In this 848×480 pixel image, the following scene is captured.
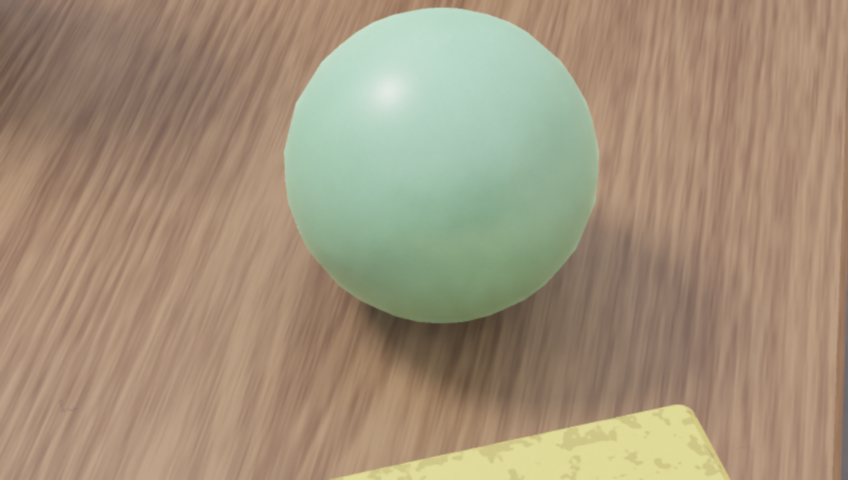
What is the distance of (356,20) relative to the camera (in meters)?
0.49

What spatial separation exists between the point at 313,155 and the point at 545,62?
0.168 ft

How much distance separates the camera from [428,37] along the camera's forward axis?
14.81 inches

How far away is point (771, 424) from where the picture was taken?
0.39 m

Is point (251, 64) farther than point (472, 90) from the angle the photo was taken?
Yes

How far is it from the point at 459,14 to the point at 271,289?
0.08 m

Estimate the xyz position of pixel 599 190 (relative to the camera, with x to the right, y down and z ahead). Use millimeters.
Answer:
(42, -12, 444)

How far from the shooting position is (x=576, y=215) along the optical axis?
1.256 ft

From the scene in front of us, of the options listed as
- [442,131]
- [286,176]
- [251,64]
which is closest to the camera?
[442,131]

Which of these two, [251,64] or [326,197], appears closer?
[326,197]

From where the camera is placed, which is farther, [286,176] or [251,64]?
[251,64]

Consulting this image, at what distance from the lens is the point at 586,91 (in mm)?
473

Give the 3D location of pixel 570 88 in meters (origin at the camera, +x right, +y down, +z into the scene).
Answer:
(0.030, -0.031, 0.385)

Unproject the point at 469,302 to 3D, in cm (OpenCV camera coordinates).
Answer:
(0.9, 1.3, 38.2)

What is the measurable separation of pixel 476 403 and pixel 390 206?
51 mm

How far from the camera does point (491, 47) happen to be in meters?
0.38

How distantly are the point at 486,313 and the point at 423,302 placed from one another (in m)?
0.02

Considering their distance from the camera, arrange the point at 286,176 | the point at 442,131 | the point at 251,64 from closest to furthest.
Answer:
the point at 442,131
the point at 286,176
the point at 251,64

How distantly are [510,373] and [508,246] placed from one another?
38mm

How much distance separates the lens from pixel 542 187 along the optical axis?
37.2 cm

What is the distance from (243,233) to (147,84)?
2.47 inches

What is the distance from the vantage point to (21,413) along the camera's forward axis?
0.39 m

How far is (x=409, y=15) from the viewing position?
1.270 ft
